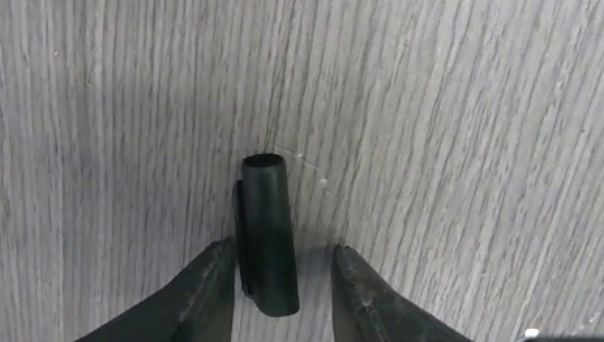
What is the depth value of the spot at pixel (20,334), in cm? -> It's 16.0 cm away.
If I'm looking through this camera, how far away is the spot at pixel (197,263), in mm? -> Maybe 128 mm.
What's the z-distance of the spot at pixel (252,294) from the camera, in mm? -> Somewhere near 150 mm.
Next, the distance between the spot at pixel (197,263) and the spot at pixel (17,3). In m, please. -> Close to 0.072 m.
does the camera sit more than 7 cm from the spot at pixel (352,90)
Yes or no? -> yes
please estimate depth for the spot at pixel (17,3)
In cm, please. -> 12.7 cm from the camera.
